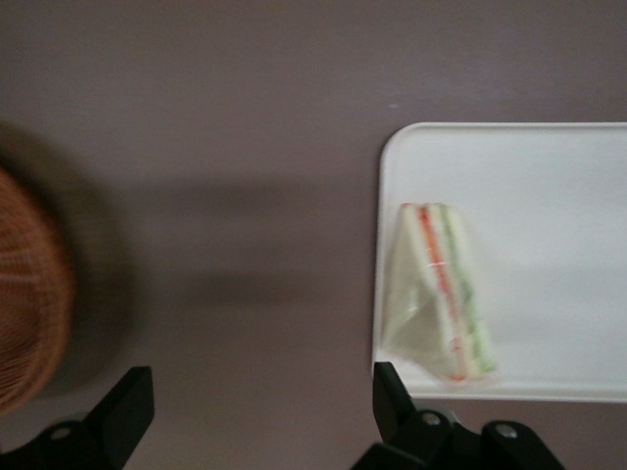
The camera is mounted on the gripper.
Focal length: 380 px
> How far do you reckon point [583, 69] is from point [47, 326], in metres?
0.505
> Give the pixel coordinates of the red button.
no red button in this image
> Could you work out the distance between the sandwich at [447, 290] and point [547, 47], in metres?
0.215
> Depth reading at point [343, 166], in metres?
0.339
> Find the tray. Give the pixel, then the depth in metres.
[549, 195], 0.334 metres
